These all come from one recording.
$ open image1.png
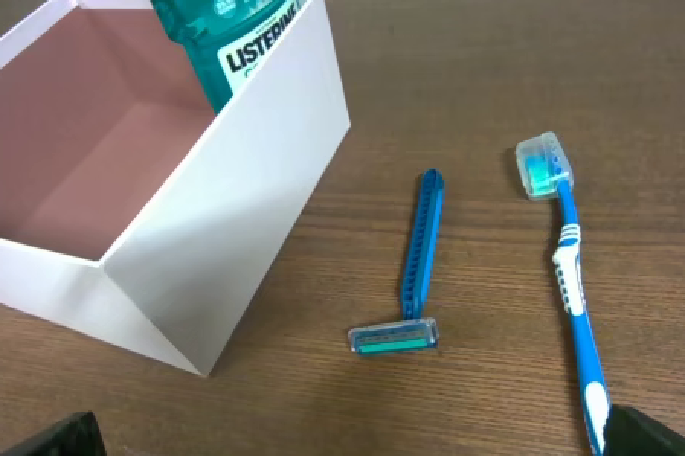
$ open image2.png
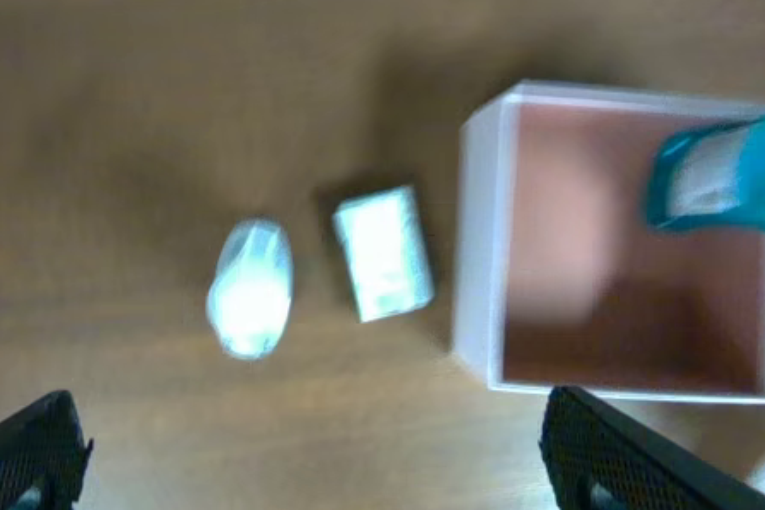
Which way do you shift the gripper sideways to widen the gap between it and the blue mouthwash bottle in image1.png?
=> Right.
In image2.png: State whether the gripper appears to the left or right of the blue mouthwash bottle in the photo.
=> Left.
